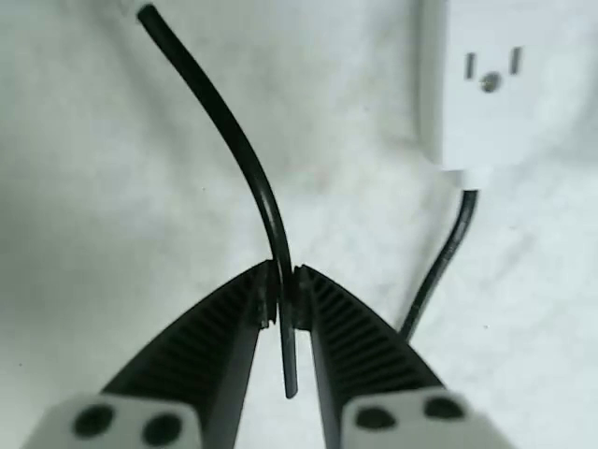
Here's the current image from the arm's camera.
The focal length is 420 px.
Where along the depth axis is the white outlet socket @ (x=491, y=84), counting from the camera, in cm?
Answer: 11.9
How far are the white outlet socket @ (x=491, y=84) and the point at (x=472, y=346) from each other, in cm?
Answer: 10.6
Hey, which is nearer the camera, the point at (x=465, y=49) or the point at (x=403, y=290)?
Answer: point at (x=465, y=49)
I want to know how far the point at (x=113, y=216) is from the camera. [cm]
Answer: 15.2
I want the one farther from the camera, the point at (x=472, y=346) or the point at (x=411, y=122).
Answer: point at (x=472, y=346)
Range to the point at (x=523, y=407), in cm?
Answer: 18.3
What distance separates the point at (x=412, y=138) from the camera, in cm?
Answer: 14.4
